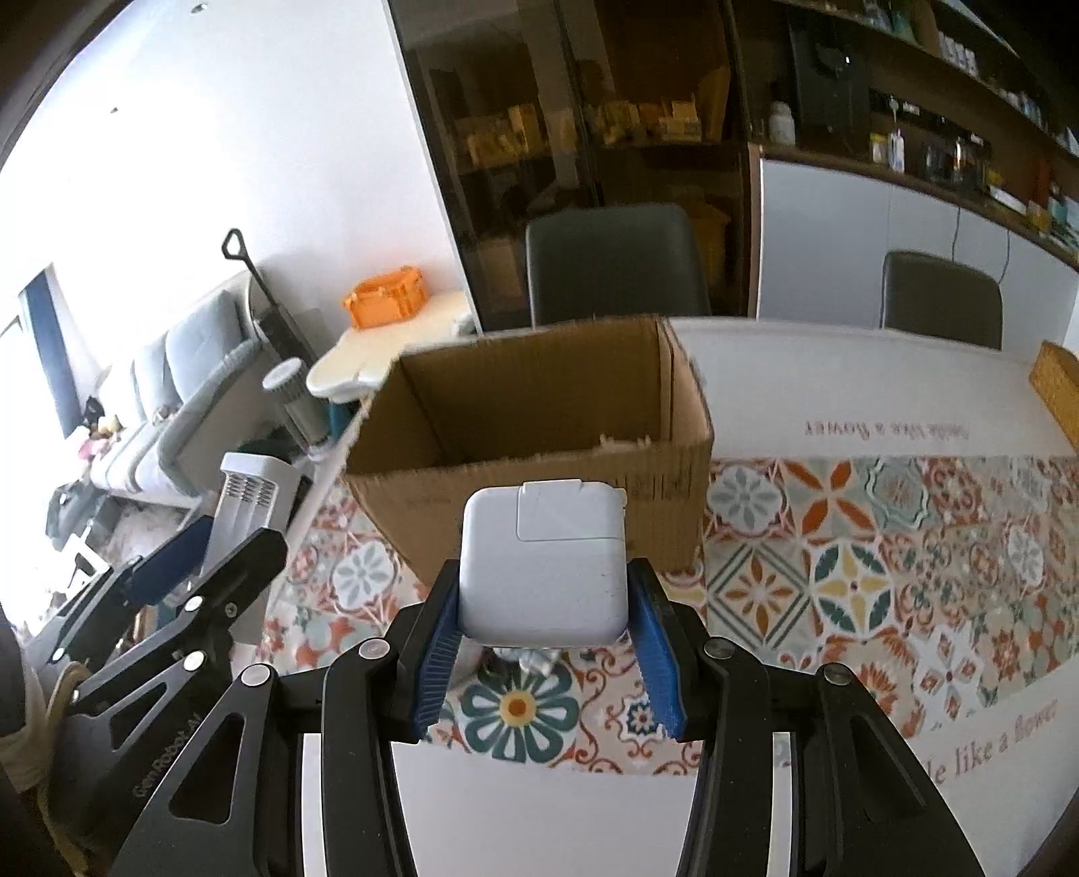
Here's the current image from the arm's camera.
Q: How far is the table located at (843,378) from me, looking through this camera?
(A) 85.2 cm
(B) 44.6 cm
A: (B)
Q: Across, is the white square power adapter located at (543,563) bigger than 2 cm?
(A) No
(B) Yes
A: (B)
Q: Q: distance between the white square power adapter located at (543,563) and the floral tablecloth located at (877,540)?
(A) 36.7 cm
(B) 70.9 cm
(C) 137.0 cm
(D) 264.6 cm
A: (A)
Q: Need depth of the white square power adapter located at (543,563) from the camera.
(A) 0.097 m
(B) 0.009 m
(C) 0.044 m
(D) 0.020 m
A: (A)
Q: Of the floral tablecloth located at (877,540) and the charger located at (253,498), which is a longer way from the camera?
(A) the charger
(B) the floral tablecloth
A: (B)
